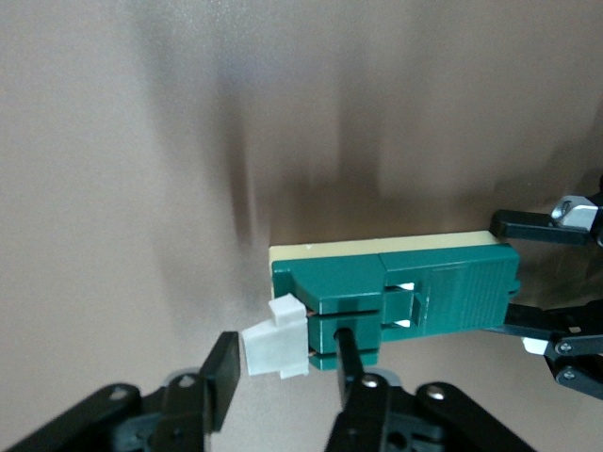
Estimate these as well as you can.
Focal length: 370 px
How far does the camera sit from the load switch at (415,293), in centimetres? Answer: The camera is 16.8 centimetres from the load switch at (415,293).
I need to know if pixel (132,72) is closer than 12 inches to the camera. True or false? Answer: True
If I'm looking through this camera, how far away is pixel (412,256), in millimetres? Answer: It's about 170 millimetres away.
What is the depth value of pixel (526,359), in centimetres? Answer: Depth: 23.9 centimetres.
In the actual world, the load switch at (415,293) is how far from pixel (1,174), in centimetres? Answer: roughly 19.1 centimetres
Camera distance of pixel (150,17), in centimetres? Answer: Close to 13.9 centimetres.
